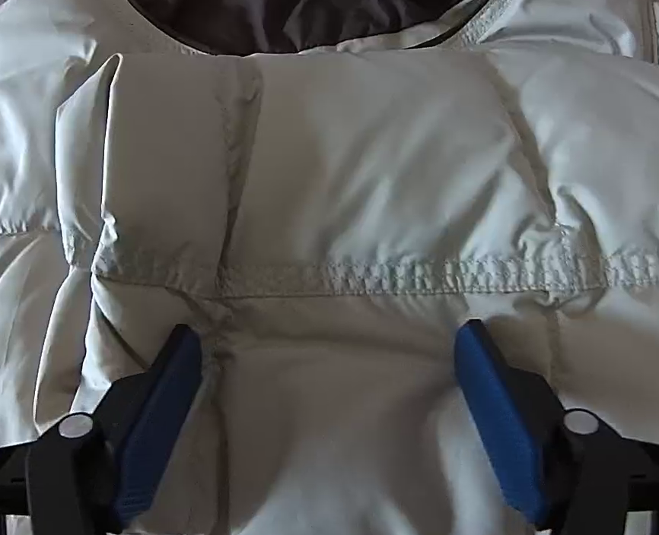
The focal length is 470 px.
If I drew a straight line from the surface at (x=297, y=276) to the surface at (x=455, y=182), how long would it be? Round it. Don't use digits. Five centimetres
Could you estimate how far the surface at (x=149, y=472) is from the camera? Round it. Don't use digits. Seven centimetres
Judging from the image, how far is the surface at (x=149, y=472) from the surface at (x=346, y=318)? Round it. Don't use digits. Six centimetres
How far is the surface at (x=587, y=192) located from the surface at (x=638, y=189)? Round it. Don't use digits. Two centimetres
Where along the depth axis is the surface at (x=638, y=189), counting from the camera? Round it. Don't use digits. Eleven centimetres
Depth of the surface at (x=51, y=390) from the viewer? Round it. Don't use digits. Twelve centimetres
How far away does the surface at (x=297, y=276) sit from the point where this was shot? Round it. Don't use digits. Twelve centimetres
